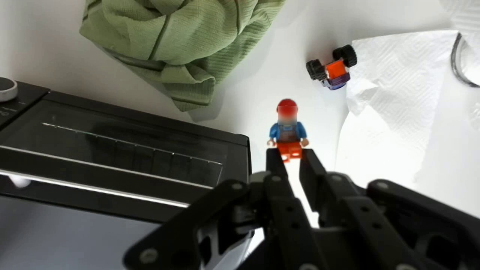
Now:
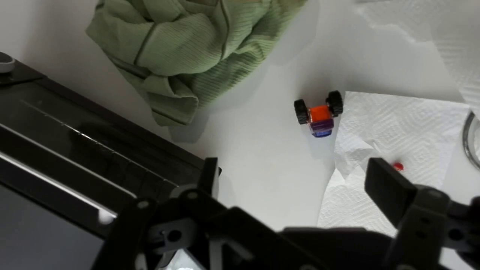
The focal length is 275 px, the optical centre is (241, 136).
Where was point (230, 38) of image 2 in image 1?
[243, 15]
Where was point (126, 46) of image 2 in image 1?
[139, 44]
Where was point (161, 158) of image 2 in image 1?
[196, 142]
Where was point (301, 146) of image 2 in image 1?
[315, 98]
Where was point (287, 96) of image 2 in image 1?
[296, 56]
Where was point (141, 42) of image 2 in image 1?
[156, 38]
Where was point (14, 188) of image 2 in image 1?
[106, 211]
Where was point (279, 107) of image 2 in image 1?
[290, 67]
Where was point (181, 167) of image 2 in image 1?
[217, 146]
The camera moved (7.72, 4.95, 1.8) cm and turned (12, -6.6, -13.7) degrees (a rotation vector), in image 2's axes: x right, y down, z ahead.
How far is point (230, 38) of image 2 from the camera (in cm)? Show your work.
Match in image 1: (243, 15)
Lens distortion: small
Without the rotation = (243, 15) rotated by (-12, 6.6, 13.7) degrees = (294, 85)
Disparity in x = 294 - 230 = 64 px
Pixels from centre = 294 - 241 = 53 px
Depth = (focal length * move right - pixels from centre * move ahead) / disparity = (275 * 7.72 - 53 * 1.8) / 64 = (2123 - 95.4) / 64 = 2027.6 / 64 = 31.7 cm
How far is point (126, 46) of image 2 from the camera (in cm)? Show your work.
Match in image 1: (139, 44)
Lens distortion: small
Without the rotation = (139, 44) rotated by (-12, 6.6, 13.7) degrees = (194, 90)
Disparity in x = 194 - 126 = 68 px
Pixels from centre = 194 - 241 = -47 px
Depth = (focal length * move right - pixels from centre * move ahead) / disparity = (275 * 7.72 - (-47) * 1.8) / 68 = (2123 - (-84.6)) / 68 = 2207.6 / 68 = 32.5 cm
